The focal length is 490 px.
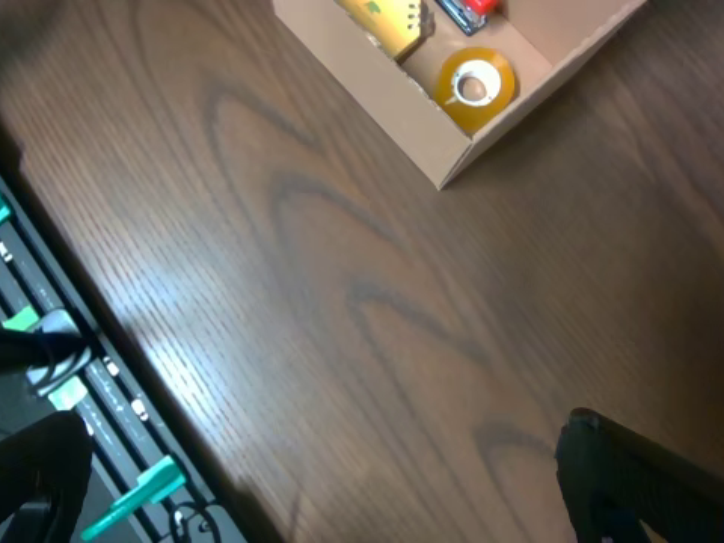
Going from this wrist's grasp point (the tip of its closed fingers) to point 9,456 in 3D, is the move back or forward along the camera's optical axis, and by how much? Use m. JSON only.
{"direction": "back", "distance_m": 0.024}

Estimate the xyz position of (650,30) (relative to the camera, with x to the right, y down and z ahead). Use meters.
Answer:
(0.218, -0.183, 0.390)

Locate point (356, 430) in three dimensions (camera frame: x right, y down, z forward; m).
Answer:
(-0.004, 0.115, 0.354)

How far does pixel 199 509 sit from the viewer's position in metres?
0.32

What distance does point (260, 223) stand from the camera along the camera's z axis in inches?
14.40

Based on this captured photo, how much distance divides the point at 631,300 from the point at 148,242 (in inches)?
14.15

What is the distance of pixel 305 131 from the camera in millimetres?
373

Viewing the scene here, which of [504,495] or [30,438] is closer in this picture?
[30,438]

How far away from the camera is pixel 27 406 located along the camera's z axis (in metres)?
0.34

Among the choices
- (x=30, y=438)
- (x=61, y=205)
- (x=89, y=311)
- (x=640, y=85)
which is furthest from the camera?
(x=640, y=85)

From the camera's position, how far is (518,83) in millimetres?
380

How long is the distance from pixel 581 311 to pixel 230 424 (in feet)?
0.88

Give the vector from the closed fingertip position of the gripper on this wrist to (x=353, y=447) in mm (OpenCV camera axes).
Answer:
(3, 92, 259)

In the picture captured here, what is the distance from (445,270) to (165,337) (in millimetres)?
215

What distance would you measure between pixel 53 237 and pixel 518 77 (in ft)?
1.24

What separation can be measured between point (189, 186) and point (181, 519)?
239mm

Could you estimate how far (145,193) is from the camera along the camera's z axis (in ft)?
1.20

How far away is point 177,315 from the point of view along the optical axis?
357 millimetres

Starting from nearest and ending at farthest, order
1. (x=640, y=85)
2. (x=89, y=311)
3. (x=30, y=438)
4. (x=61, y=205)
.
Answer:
(x=30, y=438) → (x=89, y=311) → (x=61, y=205) → (x=640, y=85)

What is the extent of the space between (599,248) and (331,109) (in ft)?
0.74

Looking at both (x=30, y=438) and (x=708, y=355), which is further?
(x=708, y=355)

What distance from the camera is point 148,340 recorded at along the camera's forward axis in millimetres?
355

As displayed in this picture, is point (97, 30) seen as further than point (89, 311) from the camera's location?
Yes

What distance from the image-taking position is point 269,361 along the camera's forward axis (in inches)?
14.04

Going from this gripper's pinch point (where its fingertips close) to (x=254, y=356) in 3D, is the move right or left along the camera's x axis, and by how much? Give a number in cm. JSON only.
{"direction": "left", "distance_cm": 7.1}

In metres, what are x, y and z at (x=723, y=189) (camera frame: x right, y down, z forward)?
(0.263, -0.060, 0.380)

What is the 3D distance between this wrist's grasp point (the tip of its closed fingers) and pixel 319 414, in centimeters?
27.0
